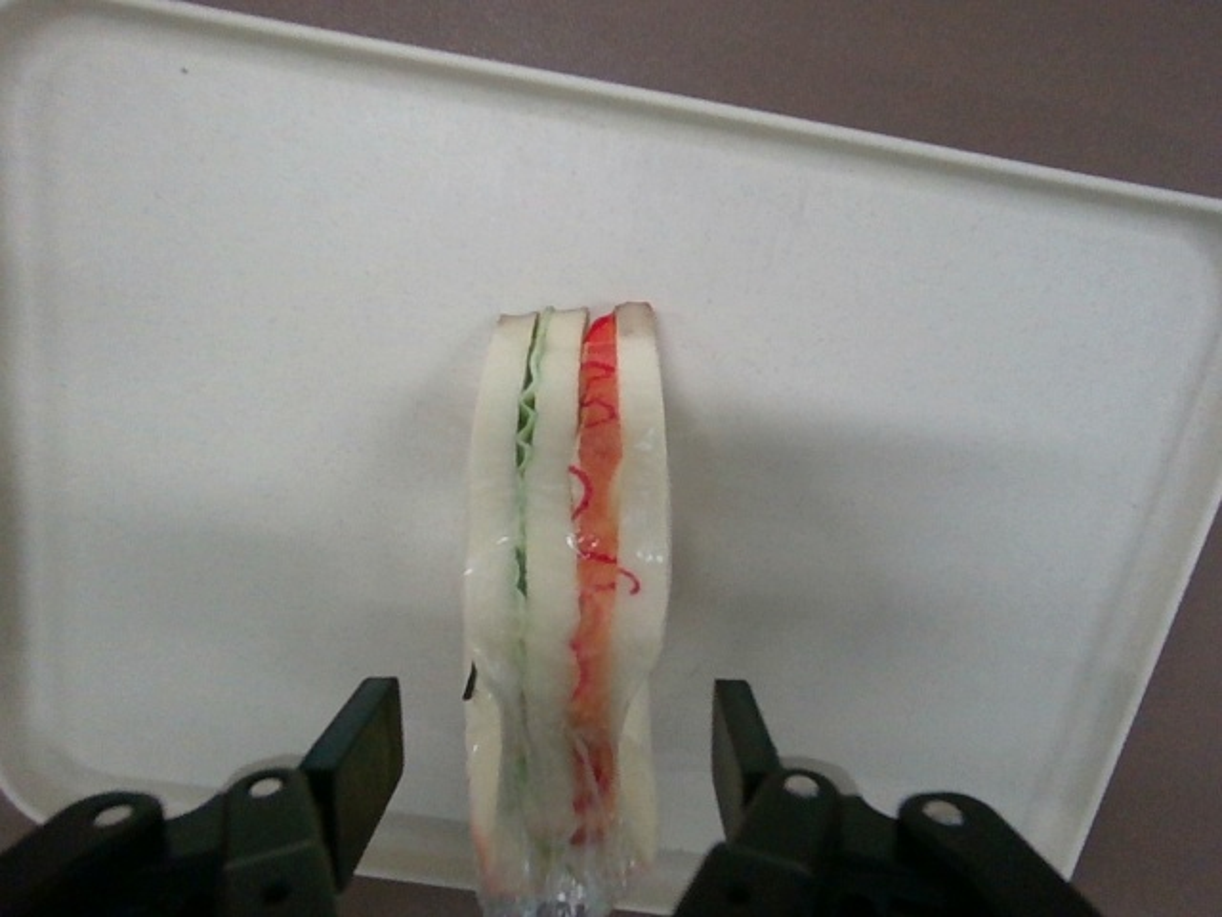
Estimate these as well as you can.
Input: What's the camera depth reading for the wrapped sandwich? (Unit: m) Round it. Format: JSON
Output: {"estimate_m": 0.16}
